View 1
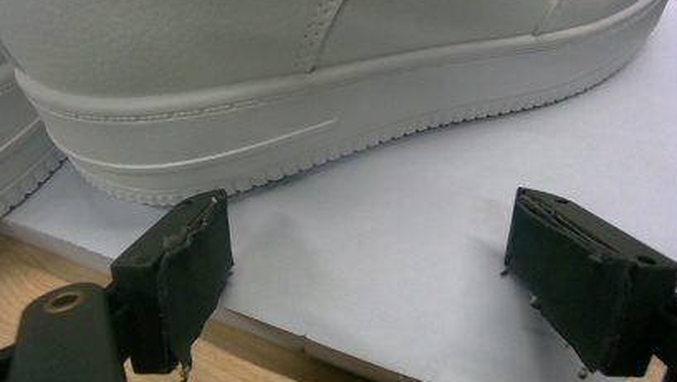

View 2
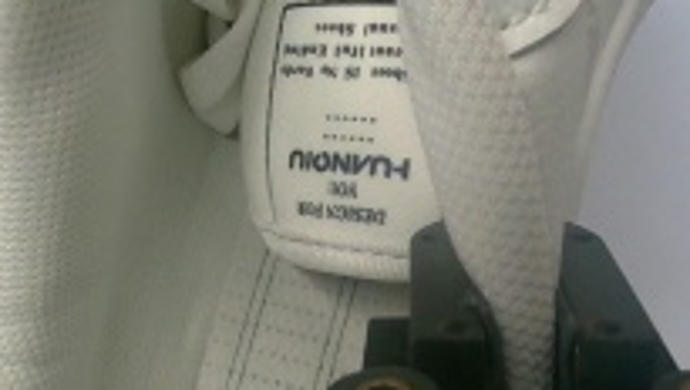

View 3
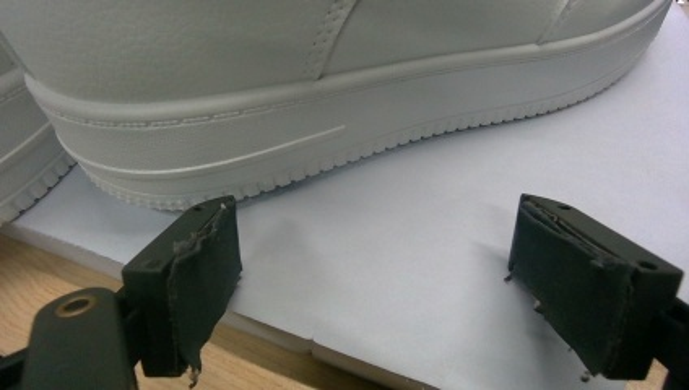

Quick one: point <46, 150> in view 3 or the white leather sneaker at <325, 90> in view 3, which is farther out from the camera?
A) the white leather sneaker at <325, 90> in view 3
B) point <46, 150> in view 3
B)
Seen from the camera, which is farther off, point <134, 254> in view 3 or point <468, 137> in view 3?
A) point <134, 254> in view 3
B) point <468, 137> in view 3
B)
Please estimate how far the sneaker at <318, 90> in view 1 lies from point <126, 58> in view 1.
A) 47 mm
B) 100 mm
A)
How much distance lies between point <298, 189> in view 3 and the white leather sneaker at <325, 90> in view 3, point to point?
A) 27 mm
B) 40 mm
B)
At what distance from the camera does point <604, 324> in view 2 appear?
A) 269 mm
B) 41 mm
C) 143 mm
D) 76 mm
D)
